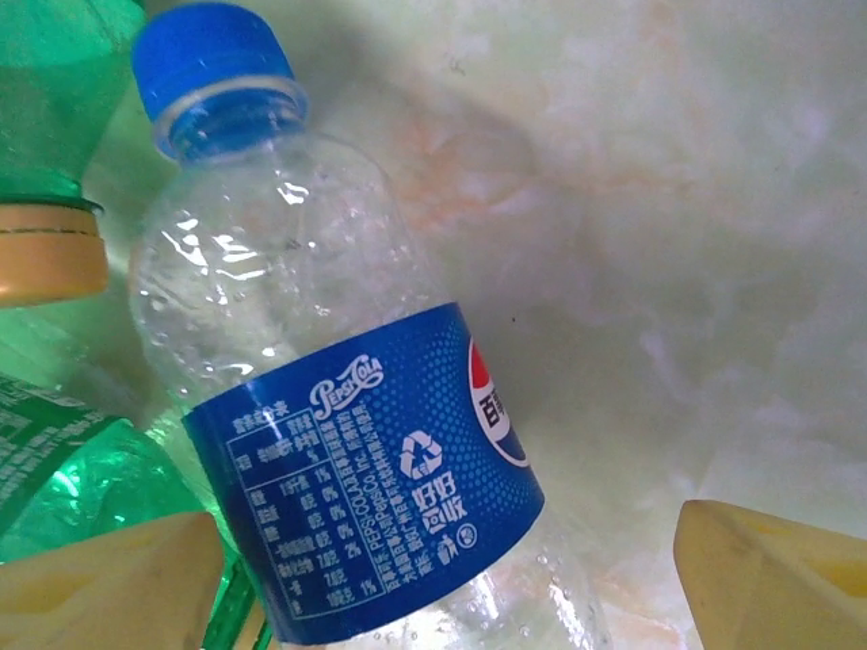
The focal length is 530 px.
### If the image is revealed gradually from the bottom up, which of the green bottle at column 83, row 477 or the blue-capped bottle at column 312, row 348 appears first?
the green bottle

### Does nudging the green bottle at column 83, row 477 on its right side, as the camera sees it, move it closer or farther, relative to the blue-capped bottle at column 312, row 348?
farther

### Suppose the frame were flipped horizontally; would the green bottle at column 83, row 477 then be leftward of the blue-capped bottle at column 312, row 348?
no

